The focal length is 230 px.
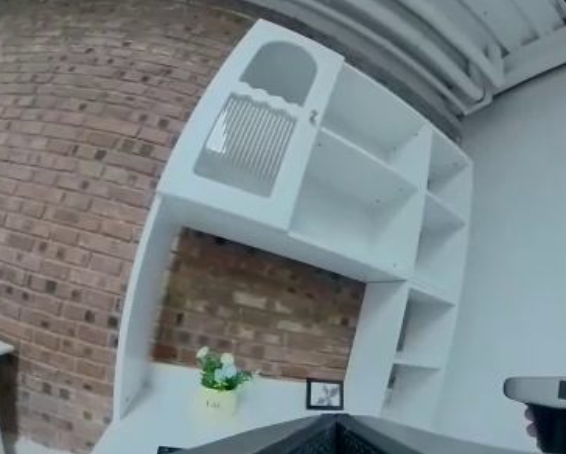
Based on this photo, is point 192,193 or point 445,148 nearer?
point 192,193

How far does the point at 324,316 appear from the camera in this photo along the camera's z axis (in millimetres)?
850

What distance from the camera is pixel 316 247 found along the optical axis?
1.981 feet

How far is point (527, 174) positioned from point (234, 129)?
54.46 inches

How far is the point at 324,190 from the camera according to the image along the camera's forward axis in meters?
0.89

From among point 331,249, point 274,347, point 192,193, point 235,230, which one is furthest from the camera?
point 274,347

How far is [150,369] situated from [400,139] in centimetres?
124.2

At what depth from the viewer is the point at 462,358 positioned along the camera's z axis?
2.726 feet

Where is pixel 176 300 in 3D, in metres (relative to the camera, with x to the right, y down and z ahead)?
(-0.359, 0.226, 0.741)

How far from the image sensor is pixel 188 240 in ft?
2.63

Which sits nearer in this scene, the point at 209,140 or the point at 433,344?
the point at 209,140

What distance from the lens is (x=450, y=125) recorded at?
1.40m

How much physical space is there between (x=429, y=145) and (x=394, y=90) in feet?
2.41

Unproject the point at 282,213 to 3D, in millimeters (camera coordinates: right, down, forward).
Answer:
(-2, -31, 558)

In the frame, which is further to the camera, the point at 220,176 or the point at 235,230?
the point at 235,230

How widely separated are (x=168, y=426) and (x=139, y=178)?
765 mm

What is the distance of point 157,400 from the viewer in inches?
19.92

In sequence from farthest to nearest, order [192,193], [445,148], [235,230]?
[445,148] > [235,230] > [192,193]

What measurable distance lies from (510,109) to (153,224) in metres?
1.92

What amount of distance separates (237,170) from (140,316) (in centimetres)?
41.0

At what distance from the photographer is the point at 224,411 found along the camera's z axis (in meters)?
0.50

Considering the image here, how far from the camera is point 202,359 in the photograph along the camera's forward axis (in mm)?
555

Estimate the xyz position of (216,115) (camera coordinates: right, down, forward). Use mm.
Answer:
(-162, -270, 580)
